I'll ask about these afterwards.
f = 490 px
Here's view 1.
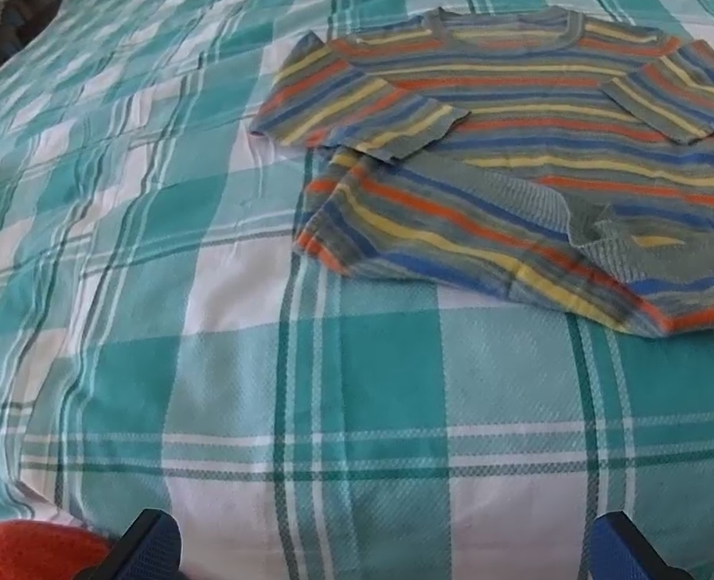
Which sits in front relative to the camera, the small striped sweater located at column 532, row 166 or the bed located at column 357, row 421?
the bed
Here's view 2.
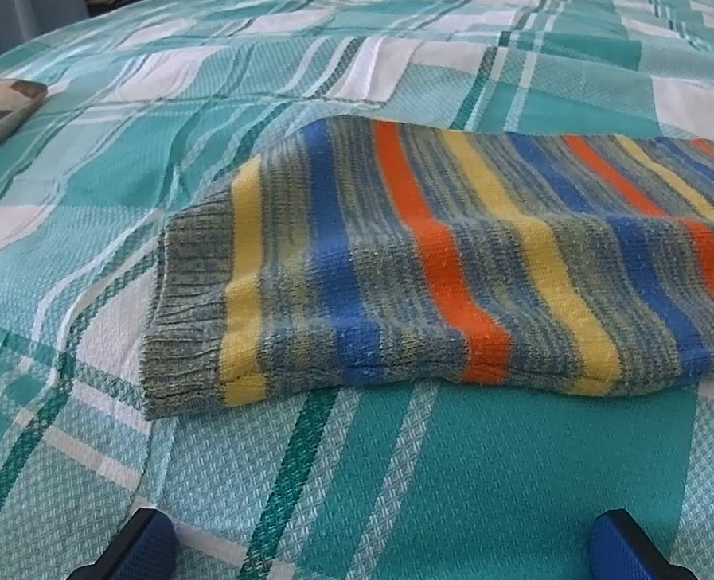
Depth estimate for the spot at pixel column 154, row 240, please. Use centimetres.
16.3 centimeters
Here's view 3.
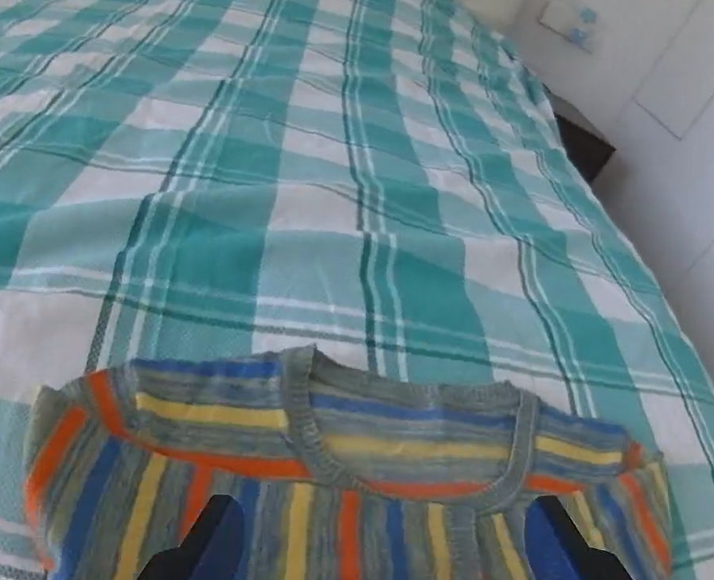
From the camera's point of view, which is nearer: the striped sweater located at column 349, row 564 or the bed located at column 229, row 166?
the striped sweater
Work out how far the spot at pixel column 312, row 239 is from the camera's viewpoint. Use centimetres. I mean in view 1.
32.2 centimeters
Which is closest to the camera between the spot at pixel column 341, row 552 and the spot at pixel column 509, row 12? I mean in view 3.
the spot at pixel column 341, row 552
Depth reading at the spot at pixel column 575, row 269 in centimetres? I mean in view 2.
12.5 centimeters
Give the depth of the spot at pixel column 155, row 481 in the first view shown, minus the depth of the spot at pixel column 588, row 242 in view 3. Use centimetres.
-34.0 centimeters
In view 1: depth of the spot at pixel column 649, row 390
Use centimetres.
24.1 centimeters
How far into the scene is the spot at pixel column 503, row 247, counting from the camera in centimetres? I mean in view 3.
48.5 centimeters
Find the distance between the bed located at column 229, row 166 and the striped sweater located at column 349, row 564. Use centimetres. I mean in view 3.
35.8 centimeters
